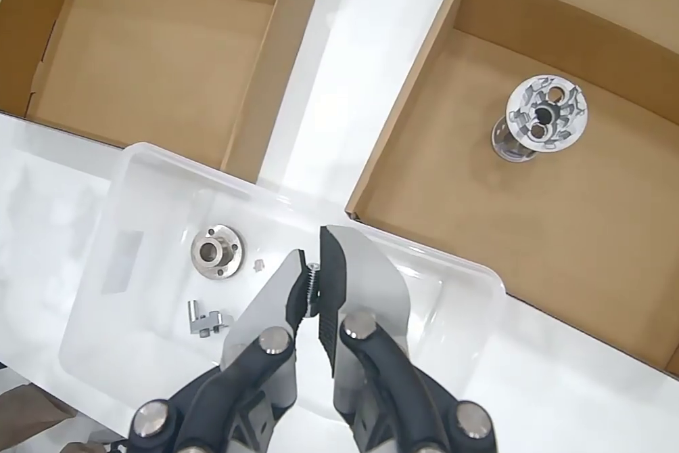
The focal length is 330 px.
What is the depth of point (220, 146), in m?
0.34
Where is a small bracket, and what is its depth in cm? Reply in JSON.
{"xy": [203, 323], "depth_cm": 32.5}
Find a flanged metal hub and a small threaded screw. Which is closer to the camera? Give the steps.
Flanged metal hub: pixel (215, 252), depth ≈ 32.8 cm
Small threaded screw: pixel (311, 283), depth ≈ 12.1 cm
Compare the depths: 12.1 < 32.8
Closer: small threaded screw
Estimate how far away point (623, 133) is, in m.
0.28
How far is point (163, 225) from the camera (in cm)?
32.2
